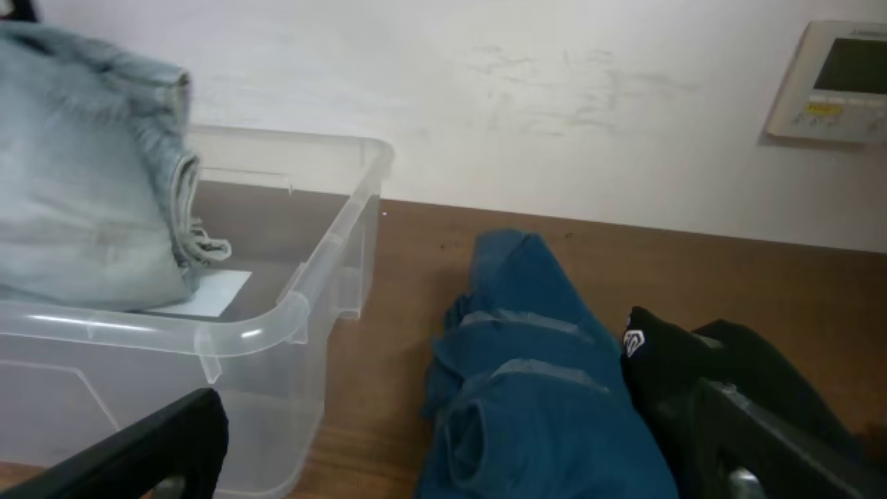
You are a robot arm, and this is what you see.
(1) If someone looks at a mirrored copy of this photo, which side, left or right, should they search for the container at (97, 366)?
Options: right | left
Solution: right
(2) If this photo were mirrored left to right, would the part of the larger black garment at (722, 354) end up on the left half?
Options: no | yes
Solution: yes
